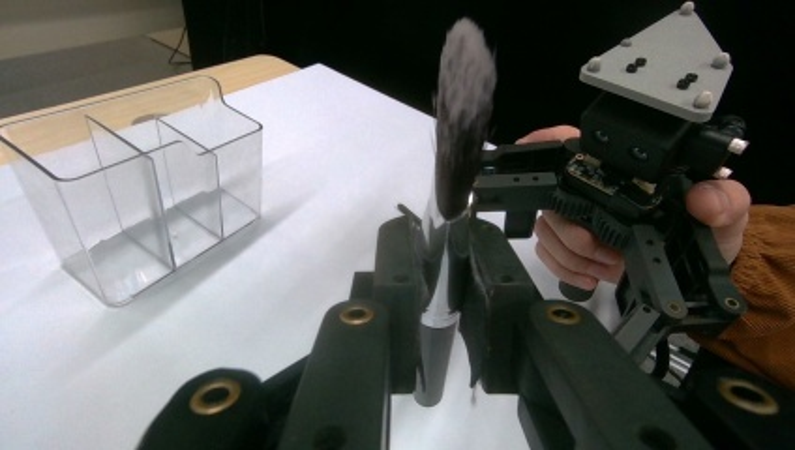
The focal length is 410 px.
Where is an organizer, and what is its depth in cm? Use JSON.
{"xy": [135, 164], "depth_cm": 21.2}
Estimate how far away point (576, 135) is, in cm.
25.4
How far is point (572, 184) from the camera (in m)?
0.209
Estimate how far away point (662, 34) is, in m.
0.183
